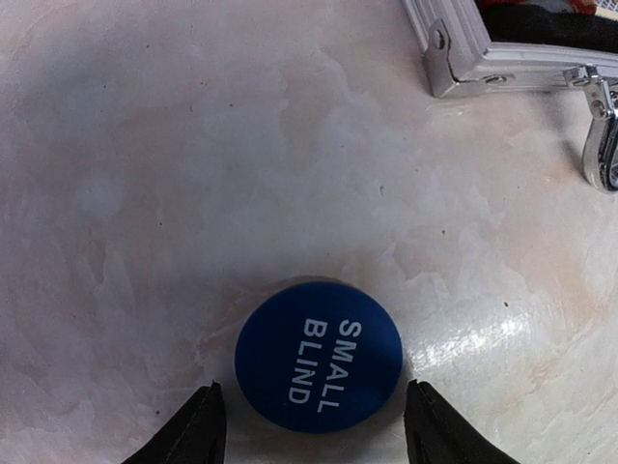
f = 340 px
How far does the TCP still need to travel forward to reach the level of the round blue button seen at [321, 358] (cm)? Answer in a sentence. Counting only the direction the gripper points, the round blue button seen at [321, 358] is ahead of the jaw tips by 0.5 cm.
